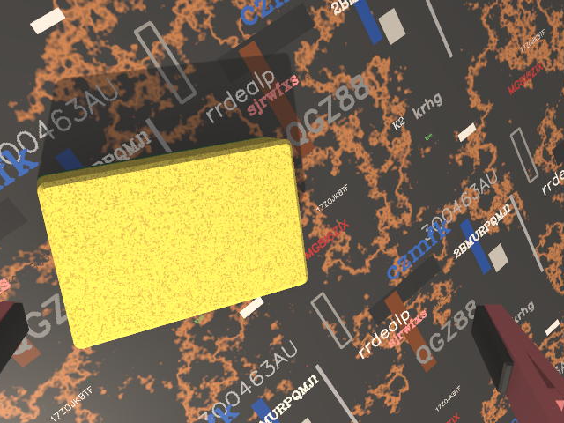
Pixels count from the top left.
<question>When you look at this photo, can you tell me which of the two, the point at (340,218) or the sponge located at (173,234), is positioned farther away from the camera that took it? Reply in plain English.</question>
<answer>That's the point at (340,218).</answer>
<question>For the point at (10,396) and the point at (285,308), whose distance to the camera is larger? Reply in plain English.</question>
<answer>The point at (285,308) lies farther out.</answer>
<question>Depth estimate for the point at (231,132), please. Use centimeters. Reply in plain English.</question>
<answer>Approximately 28.6 centimetres.</answer>
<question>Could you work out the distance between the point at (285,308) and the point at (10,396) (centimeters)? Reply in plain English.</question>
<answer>roughly 14.6 centimetres</answer>
